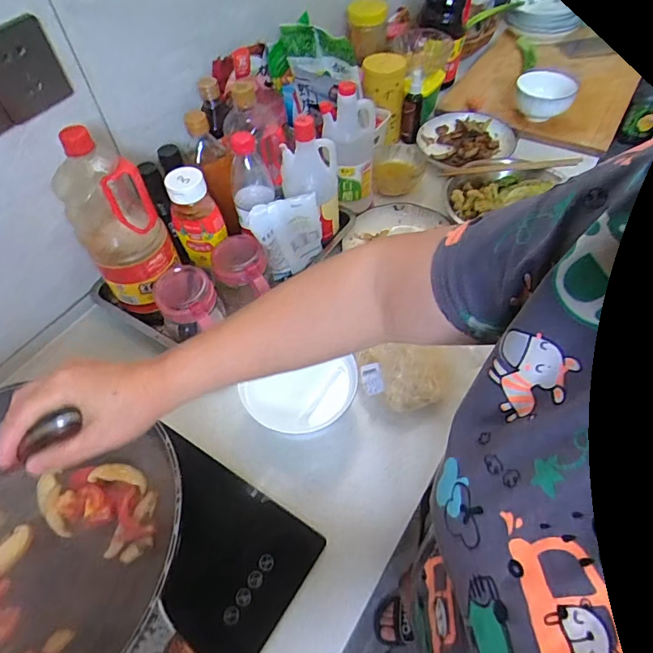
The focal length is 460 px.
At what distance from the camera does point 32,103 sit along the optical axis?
0.549 m

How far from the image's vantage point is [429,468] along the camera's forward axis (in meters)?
0.573

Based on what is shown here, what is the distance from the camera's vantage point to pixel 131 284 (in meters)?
0.667

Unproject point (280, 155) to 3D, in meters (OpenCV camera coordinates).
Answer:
(-0.073, -0.274, 0.739)

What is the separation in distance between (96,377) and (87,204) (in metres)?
0.327

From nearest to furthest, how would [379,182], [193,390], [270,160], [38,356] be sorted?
[193,390]
[38,356]
[270,160]
[379,182]

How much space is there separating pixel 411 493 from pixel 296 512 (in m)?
0.139

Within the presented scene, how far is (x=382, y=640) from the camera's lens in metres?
1.116

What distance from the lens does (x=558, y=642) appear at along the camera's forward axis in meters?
0.219

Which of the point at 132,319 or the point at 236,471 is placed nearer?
the point at 236,471

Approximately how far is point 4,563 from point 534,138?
1.142 metres

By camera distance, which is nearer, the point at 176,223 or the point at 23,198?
the point at 23,198

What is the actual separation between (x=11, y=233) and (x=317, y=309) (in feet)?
1.592

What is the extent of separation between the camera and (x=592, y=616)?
215 mm

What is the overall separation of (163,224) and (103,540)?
1.406 feet

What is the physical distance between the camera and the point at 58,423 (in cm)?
32.5

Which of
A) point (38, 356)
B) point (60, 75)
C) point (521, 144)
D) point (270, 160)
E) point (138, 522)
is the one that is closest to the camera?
point (138, 522)

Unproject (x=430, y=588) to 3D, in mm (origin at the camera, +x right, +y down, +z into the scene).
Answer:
(90, 226, 397)

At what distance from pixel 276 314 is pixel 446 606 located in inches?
10.60

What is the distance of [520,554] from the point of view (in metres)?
0.246

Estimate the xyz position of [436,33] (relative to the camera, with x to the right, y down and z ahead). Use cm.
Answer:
(25.8, -68.9, 108.4)

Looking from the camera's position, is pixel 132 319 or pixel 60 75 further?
pixel 132 319

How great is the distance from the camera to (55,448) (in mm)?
335
